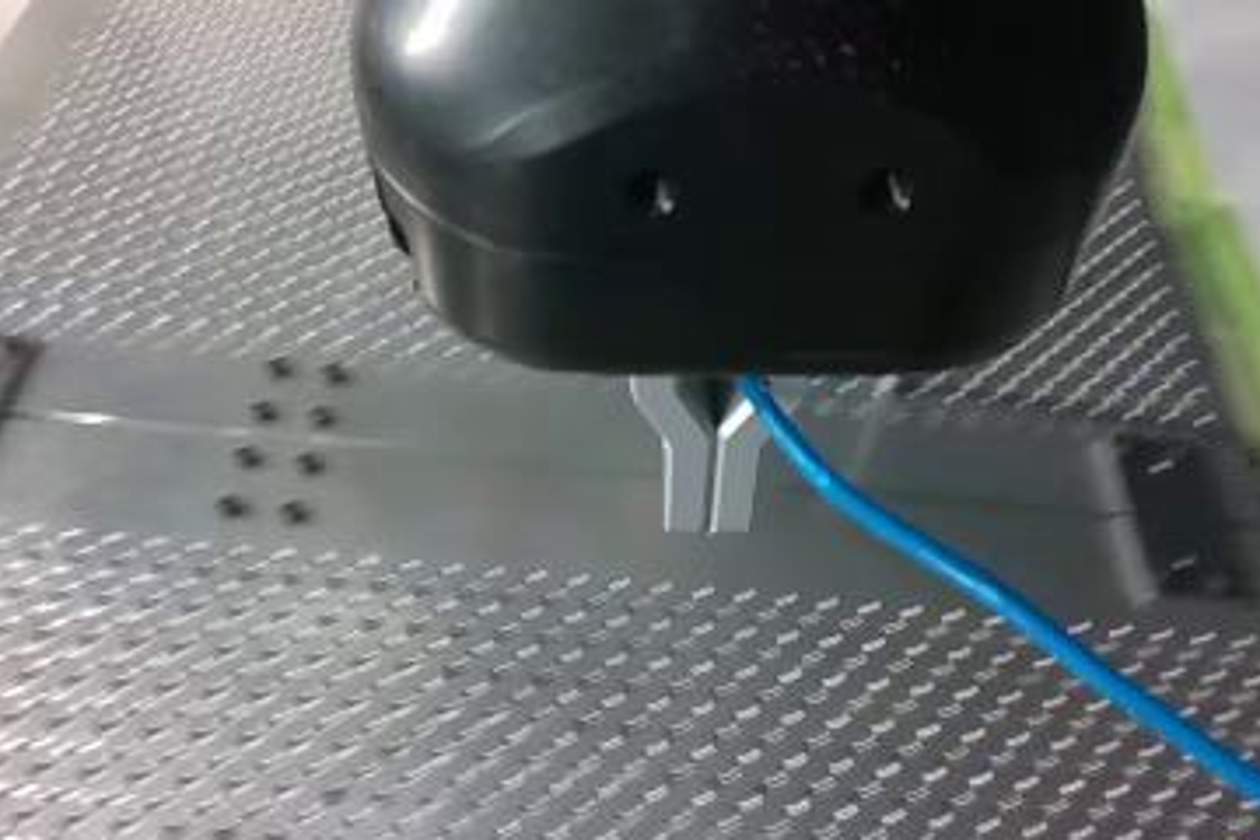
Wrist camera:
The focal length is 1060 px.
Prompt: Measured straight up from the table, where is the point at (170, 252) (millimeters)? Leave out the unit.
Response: 0

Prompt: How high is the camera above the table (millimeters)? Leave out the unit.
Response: 442

